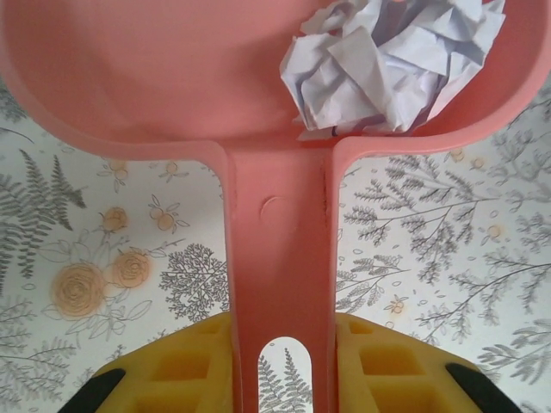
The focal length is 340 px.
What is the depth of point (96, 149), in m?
0.072
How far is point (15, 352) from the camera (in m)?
0.238
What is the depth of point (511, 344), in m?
0.242
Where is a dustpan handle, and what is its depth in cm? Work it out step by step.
Position in the image: (280, 197)
Opposite edges: (229, 280), (334, 280)
Apparent size = 334 − 229 = 105 px
Physical size ≈ 2.4 cm
Depth = focal length × physical size / apparent size = 340 × 2.4 / 105 = 7.8 cm
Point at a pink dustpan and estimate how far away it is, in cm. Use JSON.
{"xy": [131, 79], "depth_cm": 10.6}
